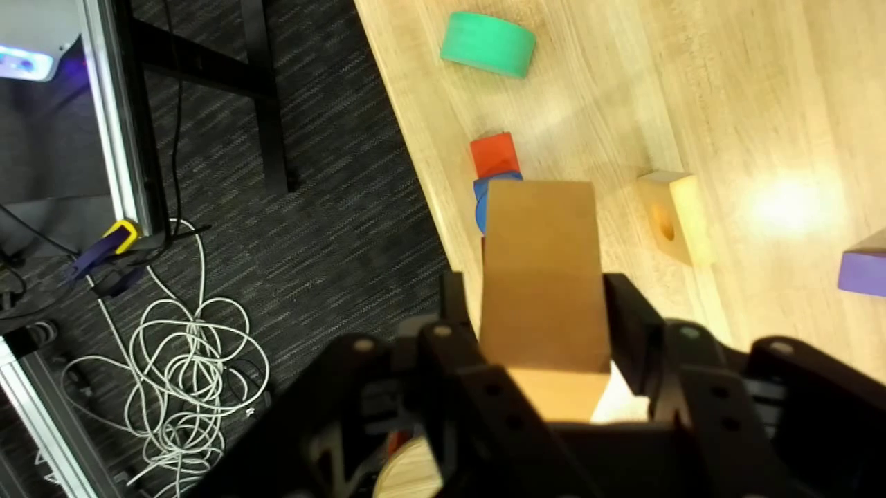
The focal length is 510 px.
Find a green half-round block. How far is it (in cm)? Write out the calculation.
Position in the image: (487, 43)
Edges: (447, 32), (531, 54)
Size in the image = √((531 − 447)² + (54 − 32)²) = 87 px
Real size ≈ 7.6 cm
Distance from the camera = focal length × real size / size in the image = 510 × 7.6 / 87 = 44.6 cm
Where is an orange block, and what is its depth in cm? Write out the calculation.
Position in the image: (493, 153)
Edges: (474, 161), (515, 151)
Size in the image = √((515 − 474)² + (161 − 151)²) = 42 px
Real size ≈ 3.7 cm
Distance from the camera = focal length × real size / size in the image = 510 × 3.7 / 42 = 44.9 cm
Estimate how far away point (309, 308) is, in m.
1.517
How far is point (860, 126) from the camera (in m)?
0.469
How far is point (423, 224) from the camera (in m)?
1.468
